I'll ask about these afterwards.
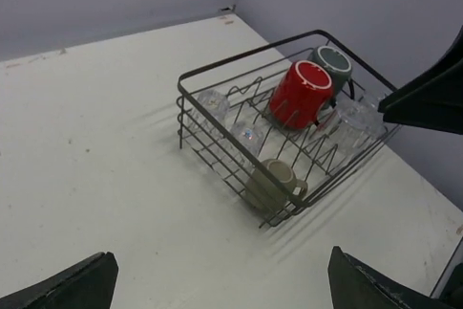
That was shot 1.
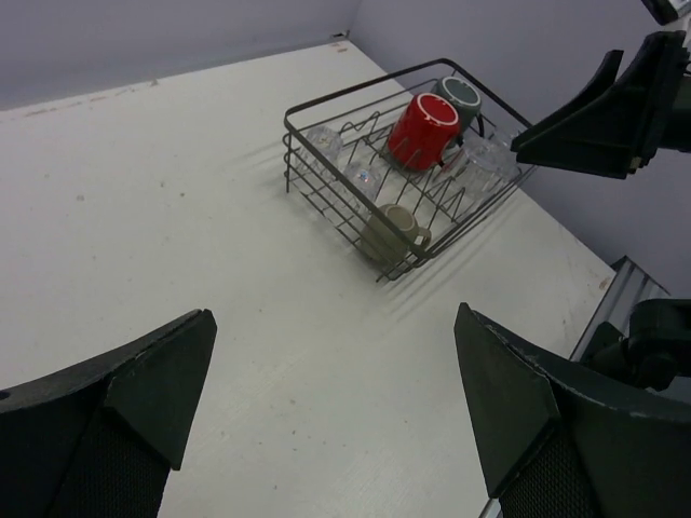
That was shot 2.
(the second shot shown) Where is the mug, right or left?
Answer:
right
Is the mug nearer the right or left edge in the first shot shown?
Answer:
right
